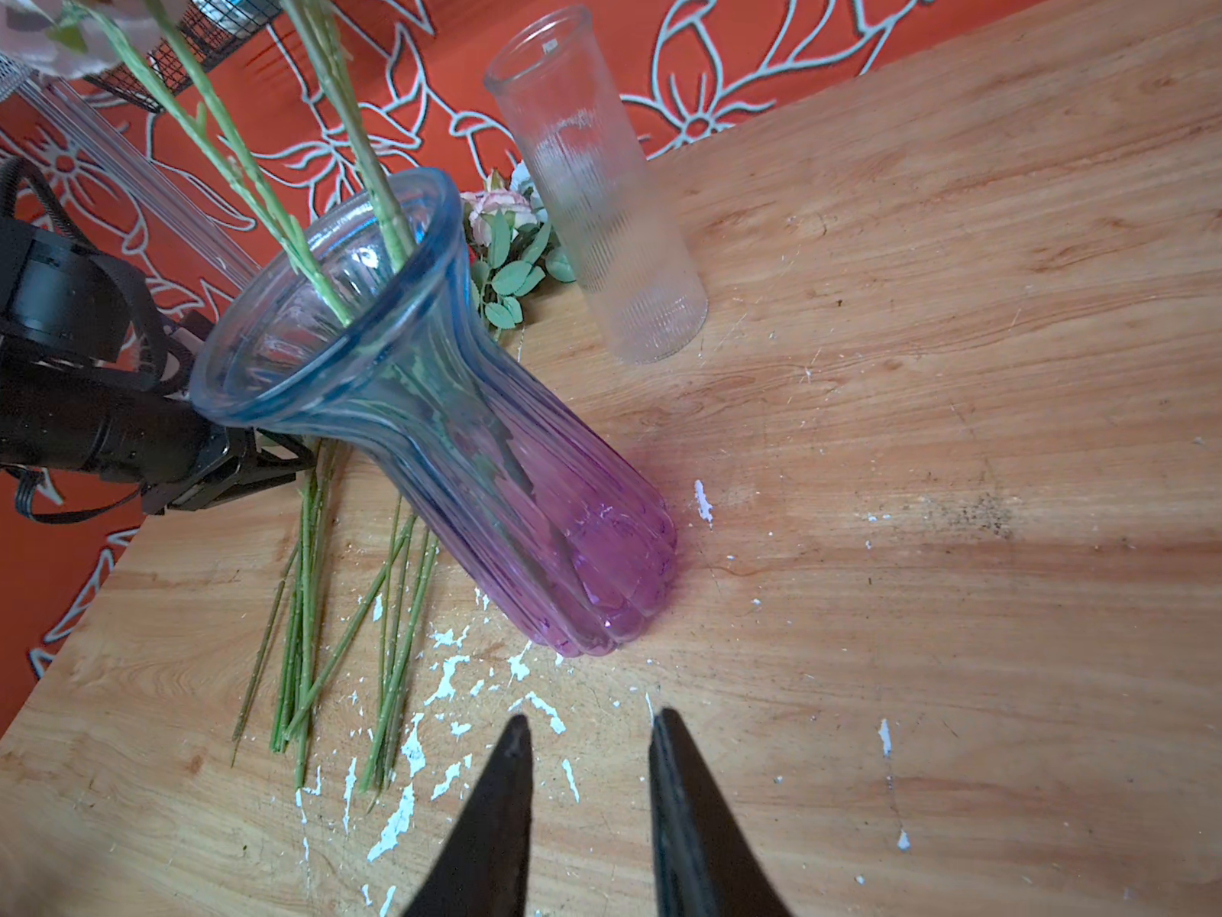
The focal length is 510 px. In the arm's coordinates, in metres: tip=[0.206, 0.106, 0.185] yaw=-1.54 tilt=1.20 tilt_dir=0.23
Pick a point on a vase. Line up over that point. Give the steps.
Vase: at (542, 510)
Going straight down, the gripper lands at: (778, 818)
Error right in the image ≈ -0.051 m
Error up in the image ≈ 0.095 m
Image right, in the arm's axes = (cos(yaw), sin(yaw)) = (cos(-1.54), sin(-1.54)) = (0.031, -1.000)
Image up, in the arm's axes = (-sin(yaw), cos(yaw)) = (1.000, 0.031)
Move = error right × image right + error up × image up = -0.051 × (0.031, -1.000) + 0.095 × (1.000, 0.031) = (0.093, 0.054) m
New position = tip + move = (0.206, 0.106) + (0.093, 0.054) = (0.299, 0.160) m
Length of the move = √(0.093² + 0.054²) = 0.108 m
Lined up before the move (within 0.02 m)? 0.108 ≥ 0.02, so no
